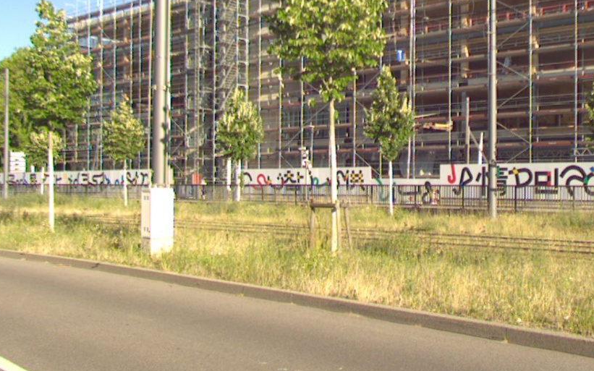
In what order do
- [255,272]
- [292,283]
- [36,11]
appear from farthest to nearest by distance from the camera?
[36,11] → [255,272] → [292,283]

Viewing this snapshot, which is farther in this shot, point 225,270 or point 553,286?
point 225,270

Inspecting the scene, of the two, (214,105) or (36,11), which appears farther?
(214,105)

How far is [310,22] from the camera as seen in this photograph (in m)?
12.9

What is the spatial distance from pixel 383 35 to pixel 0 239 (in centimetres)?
1147

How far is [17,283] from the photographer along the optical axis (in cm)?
1111

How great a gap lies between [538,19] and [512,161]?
10236mm

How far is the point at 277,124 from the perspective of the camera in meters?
64.3

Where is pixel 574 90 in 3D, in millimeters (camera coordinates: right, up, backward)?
(19538, 6490, -49186)

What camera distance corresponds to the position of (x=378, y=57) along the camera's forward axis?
12.4m

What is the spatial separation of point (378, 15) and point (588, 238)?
12.1m

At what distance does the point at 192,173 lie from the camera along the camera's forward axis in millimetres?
72824

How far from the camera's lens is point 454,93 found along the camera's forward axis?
5058 cm

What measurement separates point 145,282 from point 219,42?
6112 centimetres

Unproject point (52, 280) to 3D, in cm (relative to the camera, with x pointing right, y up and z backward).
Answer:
(-362, -138, -1118)

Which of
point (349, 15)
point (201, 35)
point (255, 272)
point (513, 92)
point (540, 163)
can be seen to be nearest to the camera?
point (255, 272)

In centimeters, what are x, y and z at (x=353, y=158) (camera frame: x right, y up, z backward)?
(463, 215, -5823)

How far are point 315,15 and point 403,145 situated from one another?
62.1ft

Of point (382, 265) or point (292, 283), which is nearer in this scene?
point (292, 283)

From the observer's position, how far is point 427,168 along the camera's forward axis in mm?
52855

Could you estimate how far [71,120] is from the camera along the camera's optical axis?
64.3ft

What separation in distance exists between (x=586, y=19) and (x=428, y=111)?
20149mm

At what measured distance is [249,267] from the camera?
34.6ft
